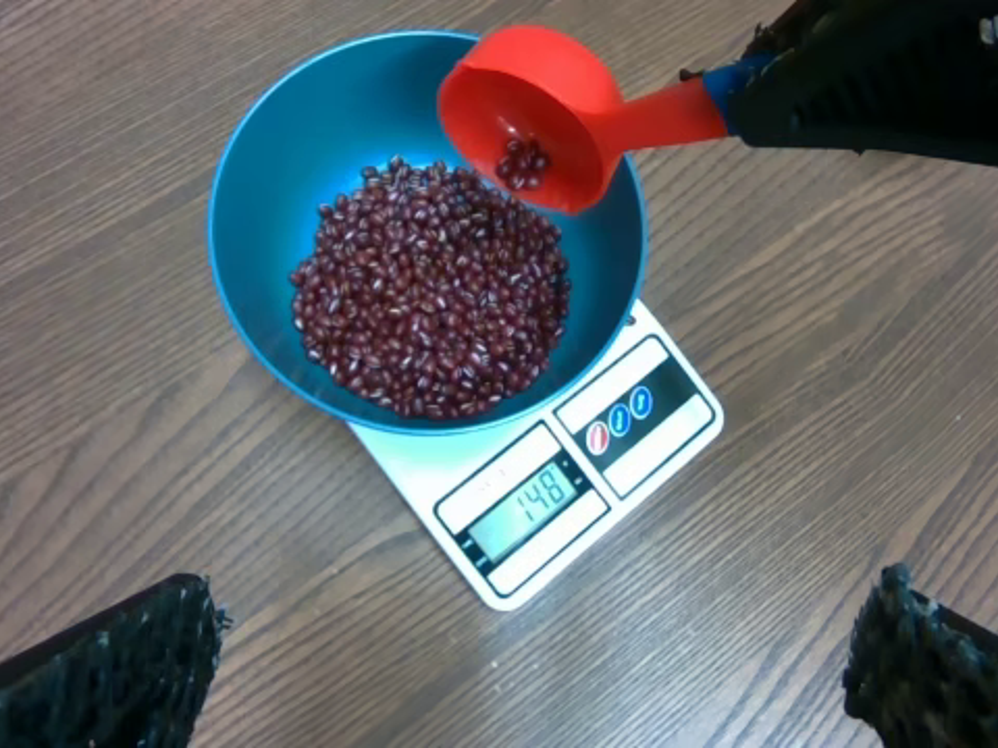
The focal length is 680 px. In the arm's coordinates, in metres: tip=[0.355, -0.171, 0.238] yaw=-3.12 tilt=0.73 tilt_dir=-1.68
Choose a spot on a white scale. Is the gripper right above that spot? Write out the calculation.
White scale: pixel (518, 489)
Spot straight below the gripper: (488, 575)
Offset right in the image ≈ 0.013 m
Offset up in the image ≈ 0.040 m
Image right, in the arm's axes = (cos(yaw), sin(yaw)) = (cos(-3.12), sin(-3.12)) = (-1.000, -0.022)
Image up, in the arm's axes = (-sin(yaw), cos(yaw)) = (0.022, -1.000)
Move = offset right × image right + offset up × image up = 0.013 × (-1.000, -0.022) + 0.040 × (0.022, -1.000) = (-0.012, -0.040) m
New position = tip + move = (0.355, -0.171) + (-0.012, -0.040) = (0.343, -0.211) m
Length of the move = √((-0.012)² + (-0.040)²) = 0.042 m
Lined up (within 0.02 m)? 0.042 ≥ 0.02, so no
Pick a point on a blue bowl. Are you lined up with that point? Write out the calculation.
Blue bowl: pixel (344, 115)
Spot straight below the gripper: (488, 575)
Offset right in the image ≈ -0.071 m
Offset up in the image ≈ 0.195 m
Image right, in the arm's axes = (cos(yaw), sin(yaw)) = (cos(-3.12), sin(-3.12)) = (-1.000, -0.022)
Image up, in the arm's axes = (-sin(yaw), cos(yaw)) = (0.022, -1.000)
Move = offset right × image right + offset up × image up = -0.071 × (-1.000, -0.022) + 0.195 × (0.022, -1.000) = (0.075, -0.193) m
New position = tip + move = (0.355, -0.171) + (0.075, -0.193) = (0.430, -0.364) m
Length of the move = √(0.075² + (-0.193)²) = 0.207 m
Lined up (within 0.02 m)? 0.207 ≥ 0.02, so no
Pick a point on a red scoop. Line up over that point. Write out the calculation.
Red scoop: pixel (529, 90)
Spot straight below the gripper: (488, 575)
Offset right in the image ≈ 0.003 m
Offset up in the image ≈ 0.144 m
Image right, in the arm's axes = (cos(yaw), sin(yaw)) = (cos(-3.12), sin(-3.12)) = (-1.000, -0.022)
Image up, in the arm's axes = (-sin(yaw), cos(yaw)) = (0.022, -1.000)
Move = offset right × image right + offset up × image up = 0.003 × (-1.000, -0.022) + 0.144 × (0.022, -1.000) = (0.000, -0.144) m
New position = tip + move = (0.355, -0.171) + (0.000, -0.144) = (0.355, -0.315) m
Length of the move = √(0.000² + (-0.144)²) = 0.144 m
Already lined up (within 0.02 m)? 0.144 ≥ 0.02, so no
